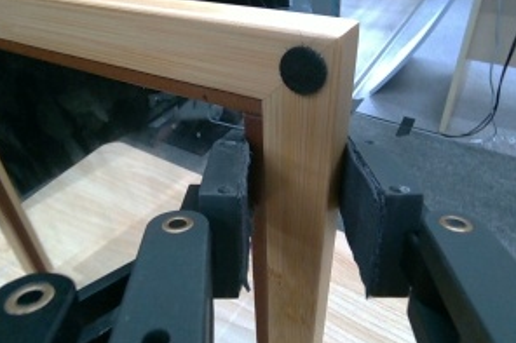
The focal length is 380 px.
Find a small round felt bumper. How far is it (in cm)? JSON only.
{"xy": [305, 70], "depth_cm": 7.9}
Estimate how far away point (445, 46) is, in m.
2.106
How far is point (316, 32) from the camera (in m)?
0.076
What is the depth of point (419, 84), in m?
1.829
